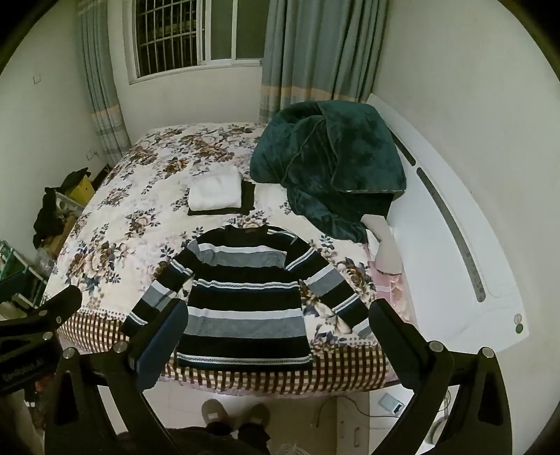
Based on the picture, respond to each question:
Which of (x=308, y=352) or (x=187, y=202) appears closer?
(x=308, y=352)

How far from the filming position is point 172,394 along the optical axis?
810mm

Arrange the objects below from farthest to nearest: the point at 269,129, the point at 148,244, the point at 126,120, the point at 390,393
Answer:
the point at 126,120 > the point at 269,129 > the point at 148,244 > the point at 390,393

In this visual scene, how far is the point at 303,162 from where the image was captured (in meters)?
1.026

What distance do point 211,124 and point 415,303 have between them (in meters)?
1.827

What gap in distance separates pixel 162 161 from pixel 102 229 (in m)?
0.606

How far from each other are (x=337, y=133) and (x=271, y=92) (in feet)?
2.755

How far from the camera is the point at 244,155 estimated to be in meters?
1.256

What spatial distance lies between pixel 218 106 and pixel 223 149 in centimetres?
68.1

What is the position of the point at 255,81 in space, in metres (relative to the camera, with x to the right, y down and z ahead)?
(-0.195, -1.272, 1.454)

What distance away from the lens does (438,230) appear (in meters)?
0.711

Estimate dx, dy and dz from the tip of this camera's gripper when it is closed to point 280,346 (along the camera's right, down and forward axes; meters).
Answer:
(0.003, 0.320, 0.512)

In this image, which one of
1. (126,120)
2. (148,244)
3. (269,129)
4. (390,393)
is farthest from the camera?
(126,120)

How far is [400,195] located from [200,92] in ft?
5.773

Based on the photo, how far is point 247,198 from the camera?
3.404 ft

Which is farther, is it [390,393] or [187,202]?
[187,202]

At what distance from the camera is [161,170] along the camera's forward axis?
3.796ft

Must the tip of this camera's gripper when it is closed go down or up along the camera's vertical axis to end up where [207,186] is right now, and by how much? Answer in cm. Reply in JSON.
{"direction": "up", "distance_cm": 26.7}

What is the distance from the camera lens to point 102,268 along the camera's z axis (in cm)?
73.2

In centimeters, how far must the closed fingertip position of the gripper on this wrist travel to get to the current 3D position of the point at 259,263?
70.5

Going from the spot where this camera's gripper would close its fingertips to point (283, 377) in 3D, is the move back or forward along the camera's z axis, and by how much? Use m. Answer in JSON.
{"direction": "forward", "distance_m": 0.453}

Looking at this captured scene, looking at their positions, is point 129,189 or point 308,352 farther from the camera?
point 129,189

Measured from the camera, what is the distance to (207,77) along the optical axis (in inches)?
55.31

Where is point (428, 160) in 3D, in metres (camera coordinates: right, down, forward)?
(0.688, -0.348, 0.788)

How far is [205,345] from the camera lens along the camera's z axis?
0.608 metres

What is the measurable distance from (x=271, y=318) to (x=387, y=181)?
804 millimetres

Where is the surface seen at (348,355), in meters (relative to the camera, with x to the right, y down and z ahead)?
(0.236, 0.411, 0.640)
